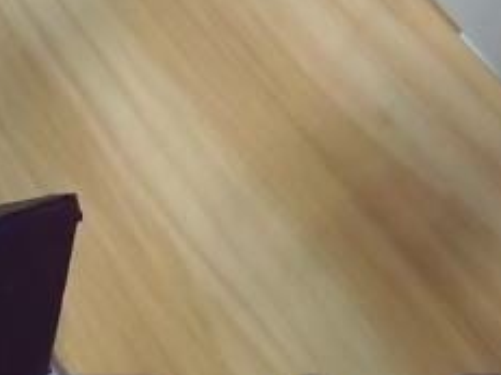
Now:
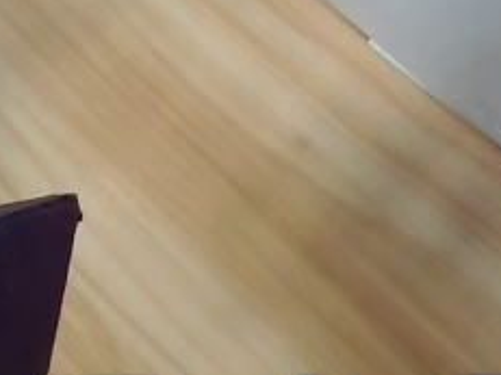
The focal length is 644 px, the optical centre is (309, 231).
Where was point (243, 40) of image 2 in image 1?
[341, 16]
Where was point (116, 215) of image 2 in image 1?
[202, 162]
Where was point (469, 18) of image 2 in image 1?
out of view
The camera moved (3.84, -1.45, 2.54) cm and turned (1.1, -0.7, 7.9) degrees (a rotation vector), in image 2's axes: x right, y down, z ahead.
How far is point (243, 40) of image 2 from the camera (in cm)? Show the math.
In image 1: (341, 16)
Lens distortion: small
With the camera's turn undone = (341, 16) rotated by (-1.1, 0.7, -7.9) degrees = (320, 27)
Shift in x = 320 - 243 = 77 px
Pixels from centre = 320 - 309 = 11 px
Depth = (focal length · move right - pixels from centre · move ahead) / shift = (644 · 3.84 - 11 · 2.54) / 77 = (2472.96 - 27.94) / 77 = 2445.02 / 77 = 31.8 cm
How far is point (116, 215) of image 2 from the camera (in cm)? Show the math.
In image 1: (202, 162)
Lens distortion: small
With the camera's turn undone = (202, 162) rotated by (-1.1, 0.7, -7.9) degrees = (203, 189)
Shift in x = 203 - 116 = 87 px
Pixels from centre = 203 - 309 = -106 px
Depth = (focal length · move right - pixels from centre · move ahead) / shift = (644 · 3.84 - (-106) · 2.54) / 87 = (2472.96 - (-269.24)) / 87 = 2742.2 / 87 = 31.5 cm
